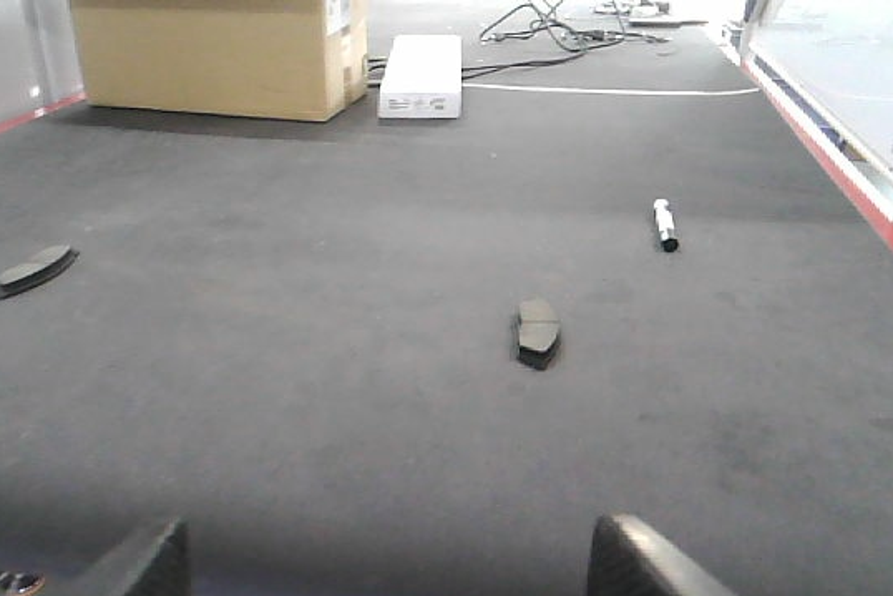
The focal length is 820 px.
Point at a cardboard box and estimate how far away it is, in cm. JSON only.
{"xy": [214, 50], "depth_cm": 136.3}
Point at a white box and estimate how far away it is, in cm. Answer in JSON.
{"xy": [420, 75], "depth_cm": 148.6}
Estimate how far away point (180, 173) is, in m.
1.145
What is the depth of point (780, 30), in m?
1.727
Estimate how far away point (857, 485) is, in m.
0.538
